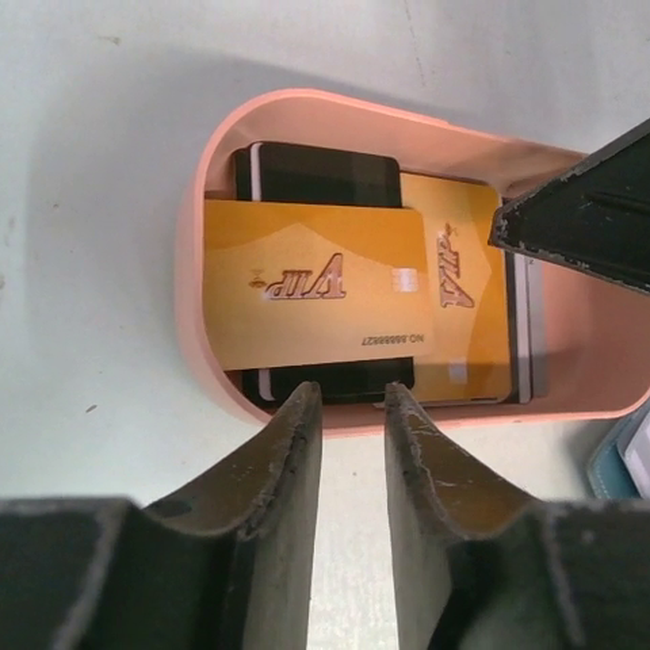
Q1. How far would my fingertips travel in a straight line to get to the pink tray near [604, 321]? Roughly is fine.
A1. 14cm

Q2. Relative to the TCP, is the yellow card near [317, 271] off to the right?
A2. no

Q3. With 2cm more along my pointing direction, would I still be short of the yellow card near [317, 271]?
A3. yes

